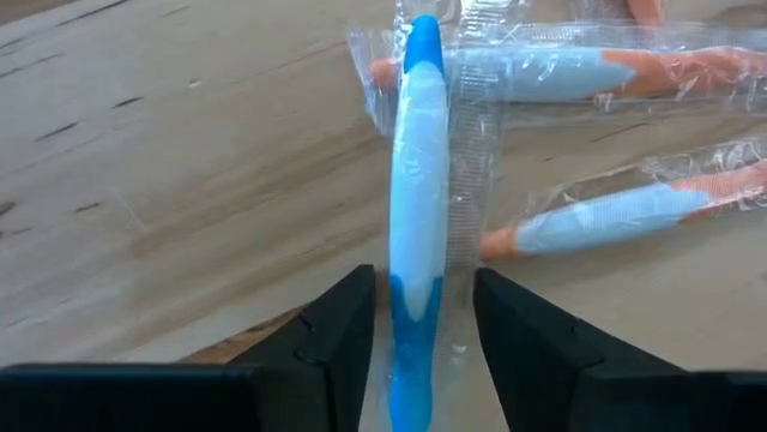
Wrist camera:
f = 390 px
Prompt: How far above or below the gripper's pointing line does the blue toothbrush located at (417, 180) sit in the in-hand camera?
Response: Up 0.03 m.

